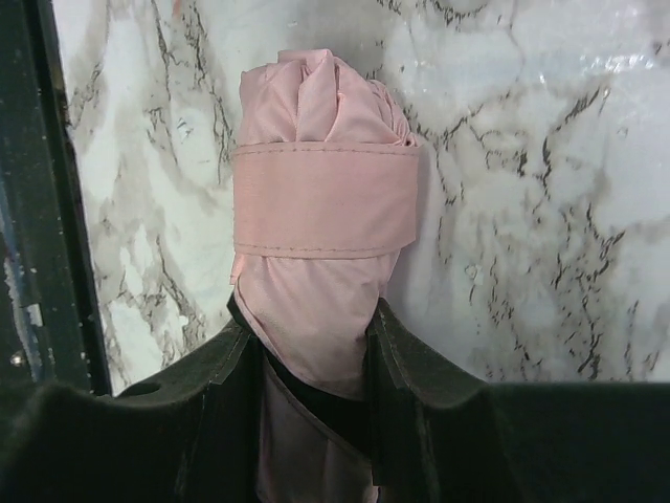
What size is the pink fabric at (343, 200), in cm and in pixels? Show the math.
True size ~ 5.2 cm
Opposite edges: (235, 200), (415, 200)
Size in pixels = 415 - 235 = 180 px
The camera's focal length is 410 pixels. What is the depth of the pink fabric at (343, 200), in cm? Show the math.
Depth = focal length * true size / size in pixels = 410 * 5.2 / 180 = 11.8 cm
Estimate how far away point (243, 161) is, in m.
0.114
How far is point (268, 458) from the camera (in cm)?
11.4
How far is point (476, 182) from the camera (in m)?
0.130
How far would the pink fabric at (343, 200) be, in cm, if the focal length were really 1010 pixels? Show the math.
Depth = focal length * true size / size in pixels = 1010 * 5.2 / 180 = 29.2 cm
